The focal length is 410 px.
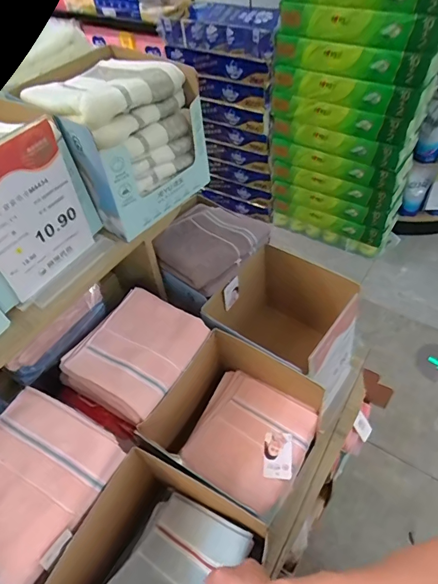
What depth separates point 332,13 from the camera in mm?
1329

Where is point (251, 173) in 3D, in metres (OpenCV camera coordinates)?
(0.168, -0.606, 2.090)

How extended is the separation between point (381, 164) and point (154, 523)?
61.67 inches

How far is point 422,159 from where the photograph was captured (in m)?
1.804

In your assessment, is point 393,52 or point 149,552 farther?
point 393,52

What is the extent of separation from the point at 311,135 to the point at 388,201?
17.67 inches

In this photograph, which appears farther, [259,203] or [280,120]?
[259,203]

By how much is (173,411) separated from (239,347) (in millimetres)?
148

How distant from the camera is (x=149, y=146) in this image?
59.3 centimetres

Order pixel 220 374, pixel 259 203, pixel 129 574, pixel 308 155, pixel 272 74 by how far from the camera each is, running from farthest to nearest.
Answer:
pixel 259 203
pixel 308 155
pixel 272 74
pixel 220 374
pixel 129 574

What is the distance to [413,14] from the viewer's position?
3.793ft

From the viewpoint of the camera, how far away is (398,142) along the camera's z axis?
5.140 ft

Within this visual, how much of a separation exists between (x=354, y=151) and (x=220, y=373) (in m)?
1.307

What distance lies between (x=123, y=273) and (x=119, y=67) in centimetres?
36.7

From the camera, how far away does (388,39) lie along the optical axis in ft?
4.243

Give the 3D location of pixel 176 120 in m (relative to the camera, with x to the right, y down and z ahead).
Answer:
(-0.063, -0.255, 0.608)

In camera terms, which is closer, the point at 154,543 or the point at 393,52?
the point at 154,543

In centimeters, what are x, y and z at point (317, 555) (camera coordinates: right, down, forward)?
(31.1, 83.1, 129.1)

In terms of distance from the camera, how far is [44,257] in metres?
0.565

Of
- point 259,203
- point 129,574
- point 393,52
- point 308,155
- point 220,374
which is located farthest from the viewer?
point 259,203

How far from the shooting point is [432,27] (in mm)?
1174

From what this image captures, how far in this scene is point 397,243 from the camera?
2.074 m

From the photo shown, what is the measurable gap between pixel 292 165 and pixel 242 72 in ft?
1.496
